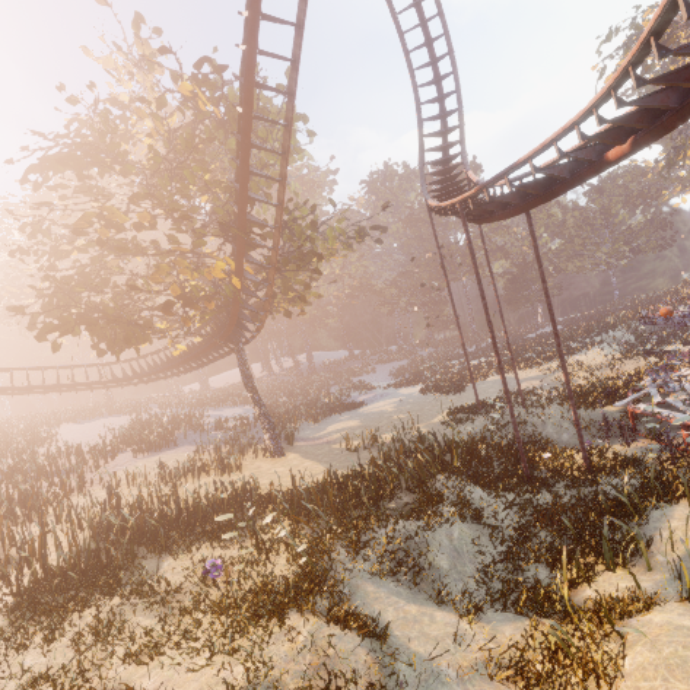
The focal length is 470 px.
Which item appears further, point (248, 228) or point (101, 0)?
point (101, 0)

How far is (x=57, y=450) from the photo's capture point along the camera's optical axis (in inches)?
1152

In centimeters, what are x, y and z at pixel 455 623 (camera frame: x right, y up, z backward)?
(227, -569, -896)

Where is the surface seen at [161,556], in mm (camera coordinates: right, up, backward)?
(-5518, -6418, -13829)

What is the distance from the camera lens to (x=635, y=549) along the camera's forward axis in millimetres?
10427

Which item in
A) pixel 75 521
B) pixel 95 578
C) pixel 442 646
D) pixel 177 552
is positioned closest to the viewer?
pixel 442 646

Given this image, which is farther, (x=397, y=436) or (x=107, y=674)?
(x=397, y=436)

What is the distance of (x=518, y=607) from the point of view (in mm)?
9364

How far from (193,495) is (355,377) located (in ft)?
159

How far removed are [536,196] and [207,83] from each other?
588 inches

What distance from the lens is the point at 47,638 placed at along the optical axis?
944 cm

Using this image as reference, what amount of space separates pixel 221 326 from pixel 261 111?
33.2 feet

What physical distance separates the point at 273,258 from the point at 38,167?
11.0m

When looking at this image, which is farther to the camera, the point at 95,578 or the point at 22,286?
the point at 22,286

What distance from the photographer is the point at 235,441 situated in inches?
1075

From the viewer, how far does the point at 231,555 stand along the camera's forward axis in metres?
13.7

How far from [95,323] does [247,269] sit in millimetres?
6621

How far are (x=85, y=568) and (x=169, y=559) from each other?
2.31m

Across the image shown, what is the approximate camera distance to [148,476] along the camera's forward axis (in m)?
23.1

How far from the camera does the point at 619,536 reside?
433 inches

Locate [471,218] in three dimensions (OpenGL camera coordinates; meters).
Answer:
(4.65, 4.53, -17.20)

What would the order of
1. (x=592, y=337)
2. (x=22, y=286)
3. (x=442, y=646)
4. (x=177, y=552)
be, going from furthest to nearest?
1. (x=22, y=286)
2. (x=592, y=337)
3. (x=177, y=552)
4. (x=442, y=646)

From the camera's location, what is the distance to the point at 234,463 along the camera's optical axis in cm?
2221
